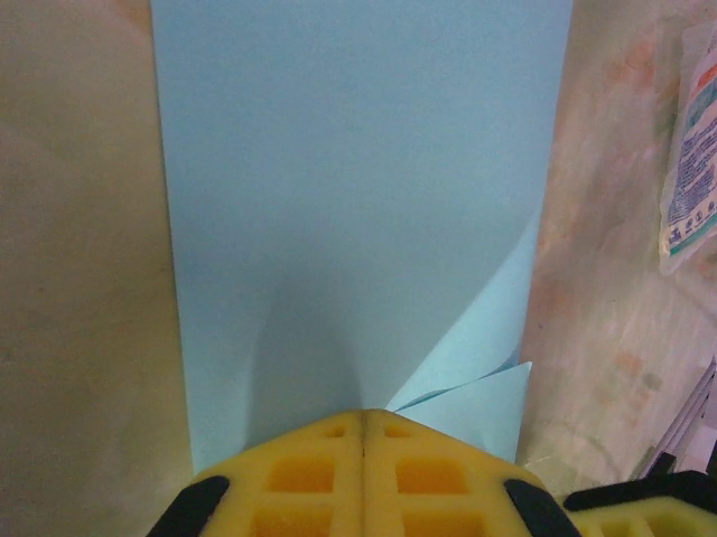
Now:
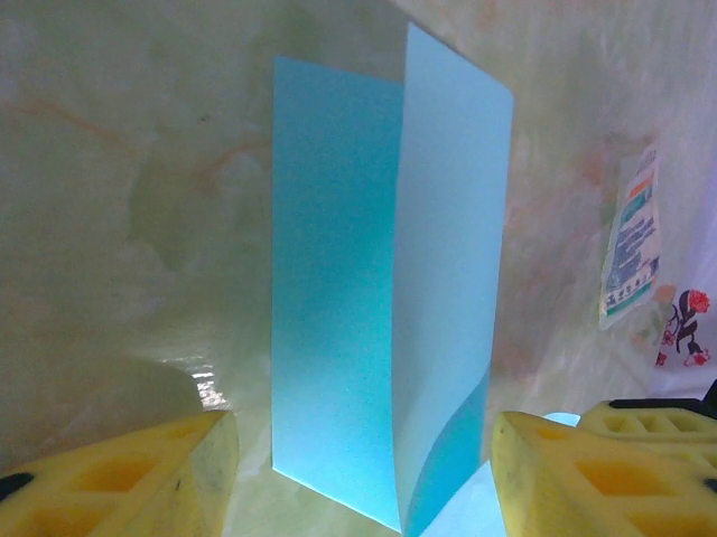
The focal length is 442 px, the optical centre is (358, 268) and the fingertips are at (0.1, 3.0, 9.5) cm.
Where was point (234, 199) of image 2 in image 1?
out of view
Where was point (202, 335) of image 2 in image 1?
out of view
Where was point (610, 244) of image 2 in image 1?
[670, 160]
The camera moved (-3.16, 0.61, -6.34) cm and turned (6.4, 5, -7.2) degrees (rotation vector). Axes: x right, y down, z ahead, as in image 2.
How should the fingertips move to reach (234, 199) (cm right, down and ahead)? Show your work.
Same point in image 1: out of view, so can't triangulate
Depth by eye: about 9.1 cm
Right of the camera = (x - centre x) * depth / focal length = (234 - 358) * 9.1 / 442 = -2.6 cm
Down from the camera = (y - centre y) * depth / focal length = (199 - 268) * 9.1 / 442 = -1.4 cm
Offset = (right, down, depth) - fingertips = (-2.6, -1.4, 9.1) - (0.1, 3.0, 9.5) = (-2.7, -4.4, -0.4) cm
Is that point where the fingertips would close? no
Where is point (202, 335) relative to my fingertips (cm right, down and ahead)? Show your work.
Same point in image 1: out of view, so can't triangulate
Depth by eye: about 9.2 cm
Right of the camera = (x - centre x) * depth / focal length = (202 - 358) * 9.2 / 442 = -3.2 cm
Down from the camera = (y - centre y) * depth / focal length = (335 - 268) * 9.2 / 442 = 1.4 cm
Offset = (right, down, depth) - fingertips = (-3.2, 1.4, 9.2) - (0.1, 3.0, 9.5) = (-3.3, -1.6, -0.3) cm
Is that point where the fingertips would close? maybe
